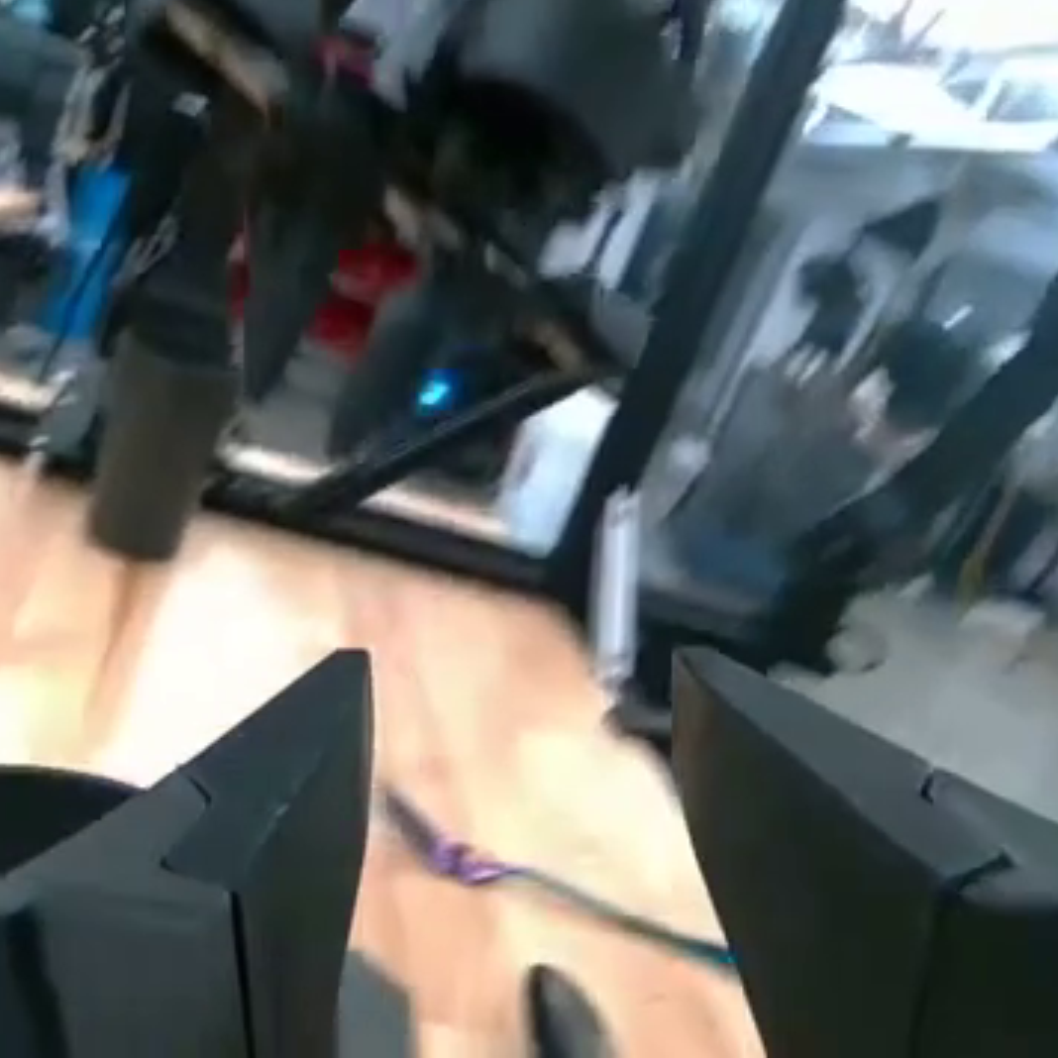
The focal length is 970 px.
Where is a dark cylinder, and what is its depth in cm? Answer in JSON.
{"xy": [167, 390], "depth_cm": 57.3}
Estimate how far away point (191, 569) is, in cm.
62.0
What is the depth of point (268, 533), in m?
0.72
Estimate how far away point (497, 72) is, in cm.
25.8
